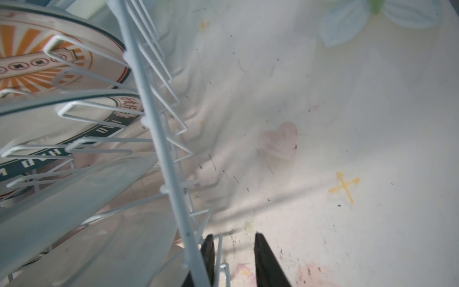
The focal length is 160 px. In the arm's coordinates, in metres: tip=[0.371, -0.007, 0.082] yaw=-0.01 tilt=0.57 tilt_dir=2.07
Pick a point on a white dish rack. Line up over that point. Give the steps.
White dish rack: at (192, 231)
Where the gripper would land: (253, 204)
Offset right in the image ≈ -0.003 m
Offset up in the image ≈ 0.022 m (measured in the arm's xy plane; from this camera angle, the point appears below the landing spot)
Image right, in the arm's axes = (cos(yaw), sin(yaw)) = (cos(-0.01), sin(-0.01)) = (1.000, -0.010)
Image up, in the arm's axes = (-sin(yaw), cos(yaw)) = (0.010, 1.000)
Move = offset right · image right + offset up · image up = -0.003 · (1.000, -0.010) + 0.022 · (0.010, 1.000) = (-0.003, 0.022) m
New position = tip + move = (0.371, -0.007) + (-0.003, 0.022) = (0.368, 0.015) m
Length of the move = √((-0.003)² + 0.022²) = 0.022 m
Already lined up (within 0.02 m)? 0.022 ≥ 0.02, so no
